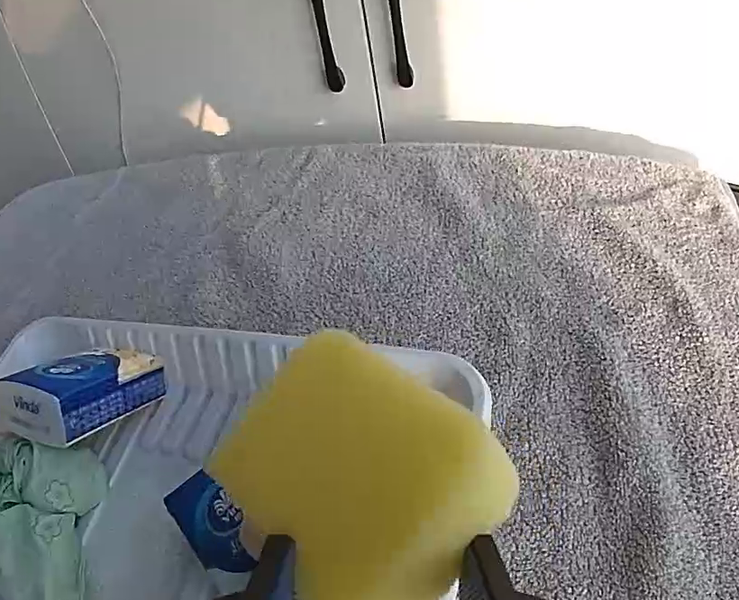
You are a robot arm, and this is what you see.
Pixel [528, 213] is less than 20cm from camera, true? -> no
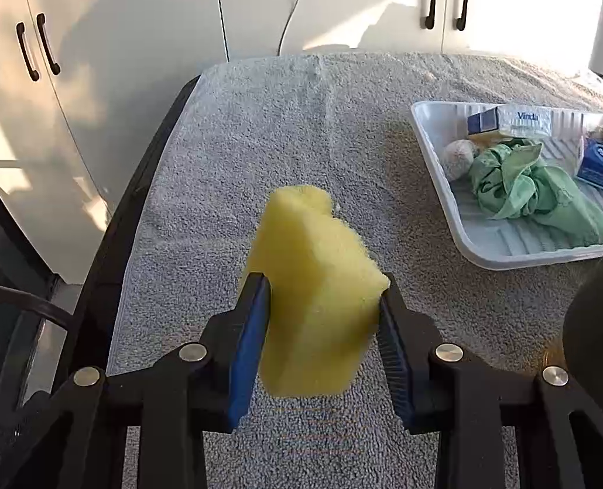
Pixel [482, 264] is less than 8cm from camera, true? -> no
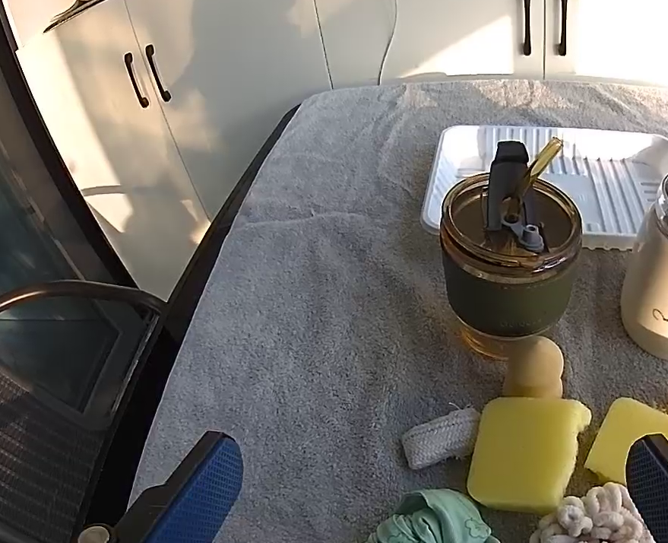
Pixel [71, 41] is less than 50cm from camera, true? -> no
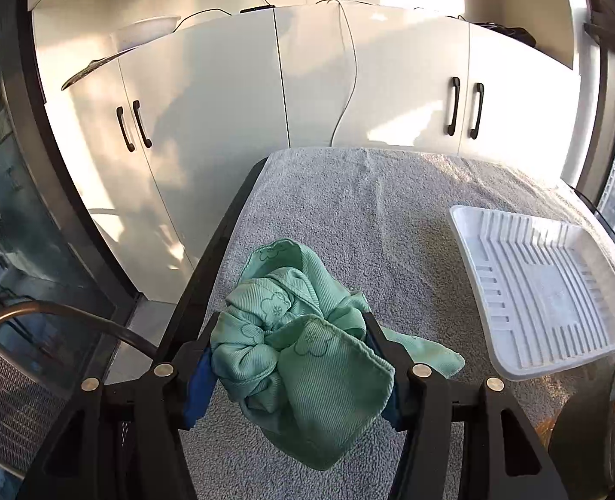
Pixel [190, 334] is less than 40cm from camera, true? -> yes
